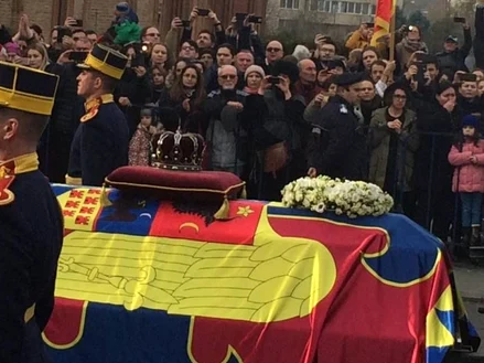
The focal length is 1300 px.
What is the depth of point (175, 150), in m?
7.660
